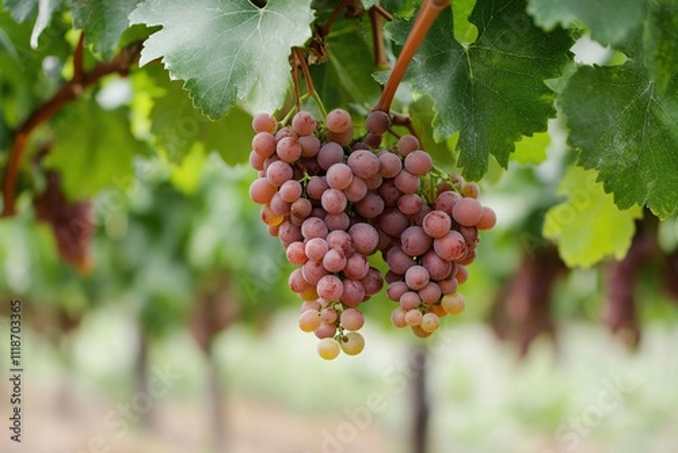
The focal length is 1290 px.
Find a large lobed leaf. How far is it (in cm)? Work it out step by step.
Pixel: (589, 221)
Edges: (564, 175), (616, 258)
Apparent size = √((616 − 564)² + (258 − 175)²) = 98 px
Physical size ≈ 8.7 cm
Depth = focal length × physical size / apparent size = 1290 × 8.7 / 98 = 114.5 cm
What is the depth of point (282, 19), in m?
0.774
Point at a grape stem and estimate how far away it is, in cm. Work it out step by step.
Pixel: (309, 82)
Edges: (294, 48), (324, 120)
Apparent size = √((324 − 294)² + (120 − 48)²) = 78 px
Physical size ≈ 5.0 cm
Depth = focal length × physical size / apparent size = 1290 × 5.0 / 78 = 82.7 cm
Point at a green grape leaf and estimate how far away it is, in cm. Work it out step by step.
Pixel: (195, 125)
Edges: (153, 105), (251, 149)
Apparent size = √((251 − 153)² + (149 − 105)²) = 107 px
Physical size ≈ 9.0 cm
Depth = focal length × physical size / apparent size = 1290 × 9.0 / 107 = 108.5 cm
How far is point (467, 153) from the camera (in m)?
0.800
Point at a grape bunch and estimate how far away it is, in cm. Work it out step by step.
Pixel: (364, 223)
Edges: (258, 114), (450, 312)
Apparent size = √((450 − 258)² + (312 − 114)²) = 276 px
Physical size ≈ 16.6 cm
Depth = focal length × physical size / apparent size = 1290 × 16.6 / 276 = 77.6 cm
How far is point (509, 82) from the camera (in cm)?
80.3
